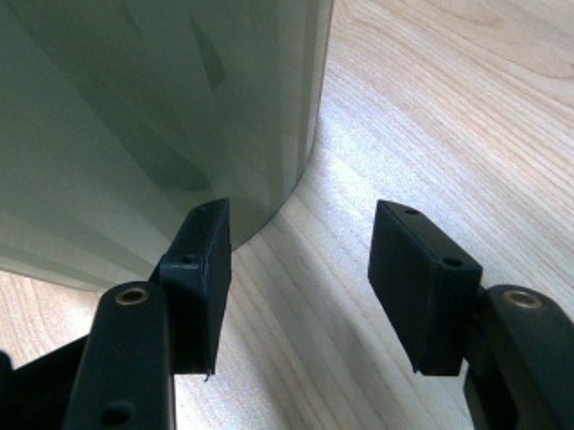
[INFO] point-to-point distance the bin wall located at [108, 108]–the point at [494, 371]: 8.6 cm.
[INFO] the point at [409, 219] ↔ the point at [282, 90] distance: 4.9 cm.
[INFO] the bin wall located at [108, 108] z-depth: 7.5 cm.
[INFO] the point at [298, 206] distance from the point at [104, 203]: 7.8 cm.
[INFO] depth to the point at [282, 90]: 10.8 cm.
